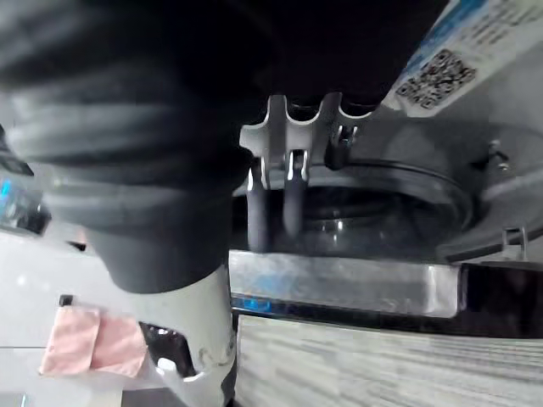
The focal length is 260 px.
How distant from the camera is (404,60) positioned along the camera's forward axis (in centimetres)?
6.3

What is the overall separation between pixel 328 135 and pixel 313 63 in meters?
0.05

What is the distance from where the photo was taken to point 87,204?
2.14 inches

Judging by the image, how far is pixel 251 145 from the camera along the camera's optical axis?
101mm

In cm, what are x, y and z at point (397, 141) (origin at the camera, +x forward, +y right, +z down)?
(12.8, 6.6, -3.6)

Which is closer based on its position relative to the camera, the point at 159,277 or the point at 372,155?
the point at 159,277

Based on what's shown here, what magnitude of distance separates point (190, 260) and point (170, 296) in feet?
0.04

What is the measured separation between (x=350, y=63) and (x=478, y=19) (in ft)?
0.16

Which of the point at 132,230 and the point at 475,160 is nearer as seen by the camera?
the point at 132,230

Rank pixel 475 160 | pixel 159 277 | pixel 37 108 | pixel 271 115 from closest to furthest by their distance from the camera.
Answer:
pixel 37 108 < pixel 159 277 < pixel 271 115 < pixel 475 160

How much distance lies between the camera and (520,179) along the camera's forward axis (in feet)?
0.46

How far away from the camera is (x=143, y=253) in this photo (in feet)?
0.21

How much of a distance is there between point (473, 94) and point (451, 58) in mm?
23

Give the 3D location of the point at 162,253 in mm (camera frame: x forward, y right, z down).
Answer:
(66, -27, 11)

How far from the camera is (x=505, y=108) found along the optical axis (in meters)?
0.10

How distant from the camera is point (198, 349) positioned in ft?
0.29

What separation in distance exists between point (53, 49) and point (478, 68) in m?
0.12

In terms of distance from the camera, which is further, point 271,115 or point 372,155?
point 372,155

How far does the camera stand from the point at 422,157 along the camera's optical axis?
0.452 feet

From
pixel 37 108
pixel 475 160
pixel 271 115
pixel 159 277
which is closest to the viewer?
pixel 37 108

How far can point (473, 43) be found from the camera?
0.267ft

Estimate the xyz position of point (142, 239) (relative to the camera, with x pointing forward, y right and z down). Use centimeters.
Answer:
(6.3, -3.0, 0.7)

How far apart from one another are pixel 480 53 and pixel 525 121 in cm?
4.6
